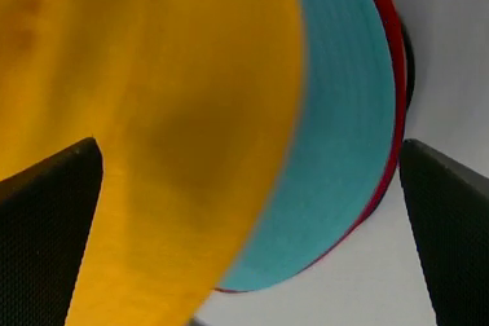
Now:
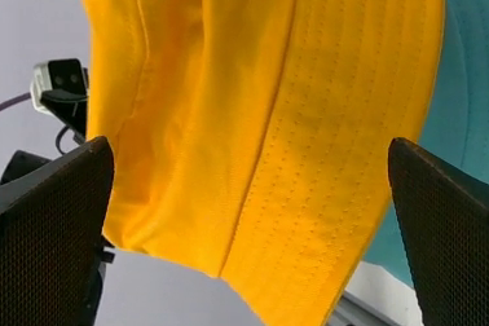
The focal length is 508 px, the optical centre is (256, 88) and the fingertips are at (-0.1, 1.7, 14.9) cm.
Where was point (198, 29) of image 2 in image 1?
[29, 39]
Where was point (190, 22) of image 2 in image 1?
[22, 29]
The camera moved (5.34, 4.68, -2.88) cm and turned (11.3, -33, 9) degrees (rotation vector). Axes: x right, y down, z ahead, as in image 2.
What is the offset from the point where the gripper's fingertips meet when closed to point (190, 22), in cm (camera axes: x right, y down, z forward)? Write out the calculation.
In image 1: (22, 29)
Lens distortion: small
With the camera's turn undone = (22, 29) rotated by (-11.3, 33, -9) degrees = (332, 145)
Parallax in x = 332 - 190 = 142 px
Pixels from centre = 332 - 256 = 76 px
Depth = (focal length · move right - pixels from centre · move ahead) / parallax = (508 · 5.34 - 76 · (-2.88)) / 142 = (2712.72 - (-218.88)) / 142 = 2931.6 / 142 = 20.6 cm
Right of the camera = (x - centre x) · depth / focal length = (190 - 256) · 20.6 / 508 = -2.7 cm
Down from the camera = (y - centre y) · depth / focal length = (22 - 88) · 20.6 / 508 = -2.7 cm
Offset = (right, down, depth) - fingertips = (-2.7, -2.7, 20.6) - (-0.1, 1.7, 14.9) = (-2.6, -4.4, 5.7) cm
Between the fingers? no
